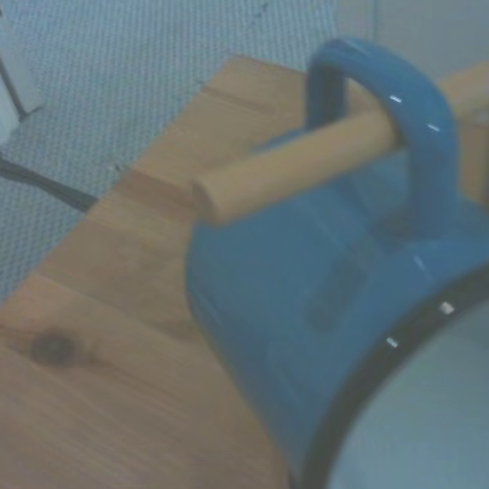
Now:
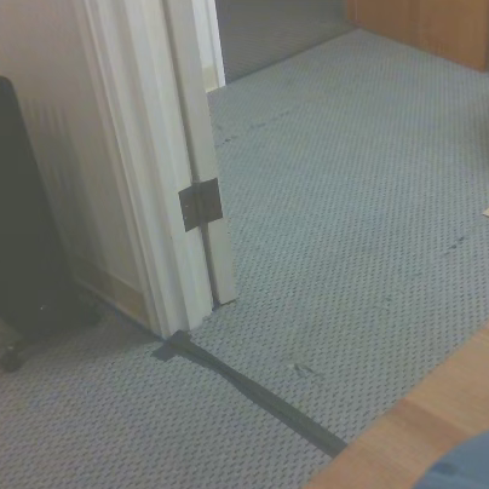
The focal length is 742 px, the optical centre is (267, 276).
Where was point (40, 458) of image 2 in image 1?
out of view
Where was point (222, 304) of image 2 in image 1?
[28, 113]
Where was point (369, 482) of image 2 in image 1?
[98, 251]
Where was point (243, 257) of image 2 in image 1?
[42, 58]
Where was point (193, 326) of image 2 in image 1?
[1, 141]
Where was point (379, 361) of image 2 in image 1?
hidden
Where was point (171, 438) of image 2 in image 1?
[1, 258]
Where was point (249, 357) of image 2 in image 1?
[67, 164]
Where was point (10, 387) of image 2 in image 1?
out of view
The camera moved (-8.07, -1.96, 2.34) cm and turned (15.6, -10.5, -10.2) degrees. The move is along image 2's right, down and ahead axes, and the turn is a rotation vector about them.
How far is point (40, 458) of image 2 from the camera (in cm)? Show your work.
Match in image 1: out of view, so can't triangulate
Estimated depth ≈ 151.1 cm
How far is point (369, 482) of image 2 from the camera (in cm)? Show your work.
Match in image 1: (98, 251)
Lens distortion: small
With the camera's turn undone = (98, 251) rotated by (-15.6, 10.5, 10.2) degrees = (224, 436)
Parallax in x = 224 − 369 = -145 px
Pixels from centre = 224 − 267 = -43 px
Depth = (focal length × move right − pixels from centre × move ahead) / parallax = (742 × (-8.07) − (-43) × 2.34) / (-145) = (-5987.94 − (-100.62)) / (-145) = -5887.32 / (-145) = 40.6 cm
